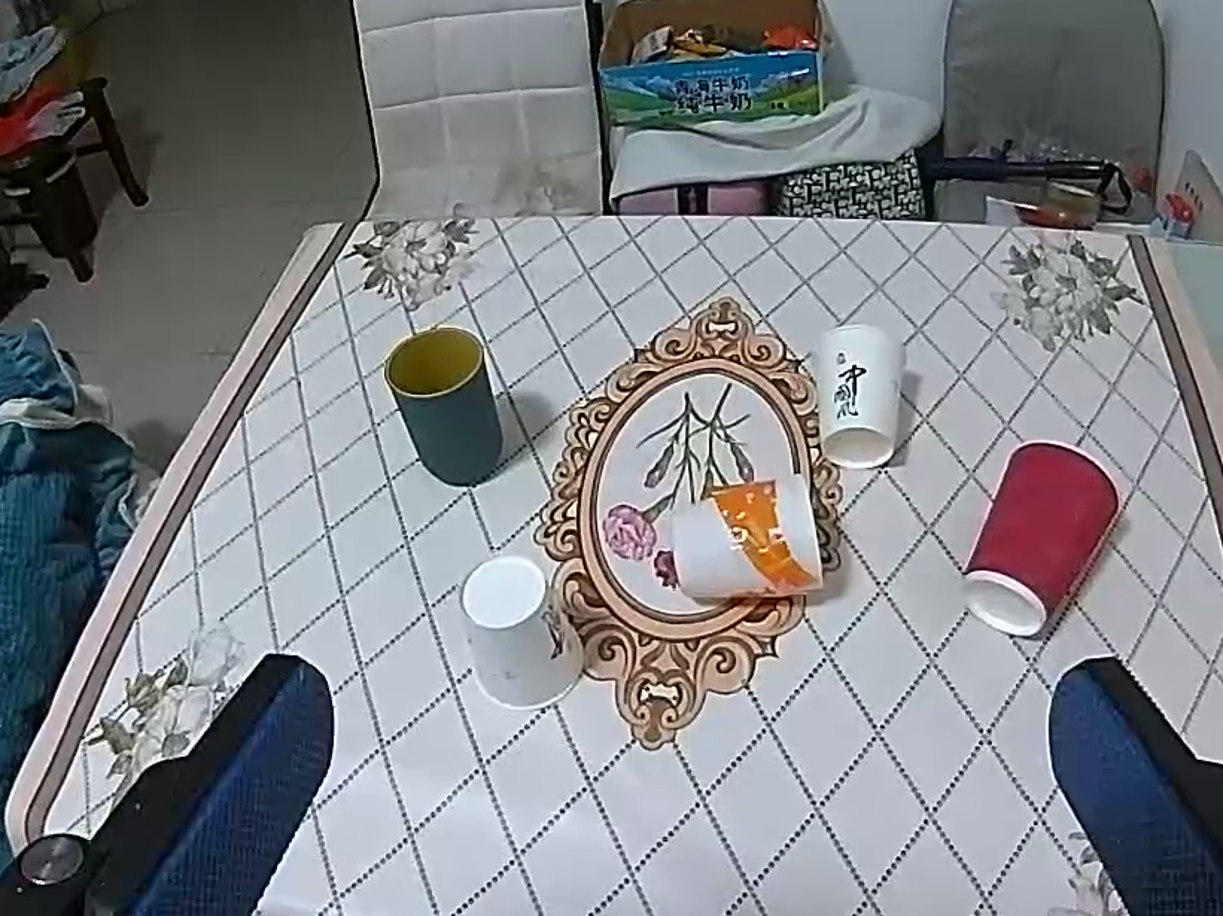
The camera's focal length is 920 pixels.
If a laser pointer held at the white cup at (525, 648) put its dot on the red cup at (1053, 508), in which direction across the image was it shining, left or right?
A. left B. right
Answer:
B
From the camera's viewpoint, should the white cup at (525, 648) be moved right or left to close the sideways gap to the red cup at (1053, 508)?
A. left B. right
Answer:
B
